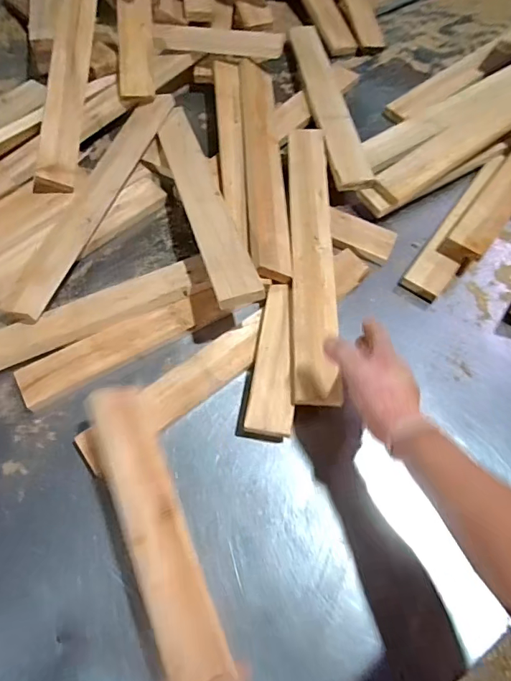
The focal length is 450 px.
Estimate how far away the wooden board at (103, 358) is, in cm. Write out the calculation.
Endpoints: (19, 390), (196, 301)
Actual size ≈ 27.9 cm
Size in the image = √((196 - 19)² + (390 - 301)²) = 198 px
Distance from the camera = focal length × actual size / size in the image = 450 × 27.9 / 198 = 63.4 cm
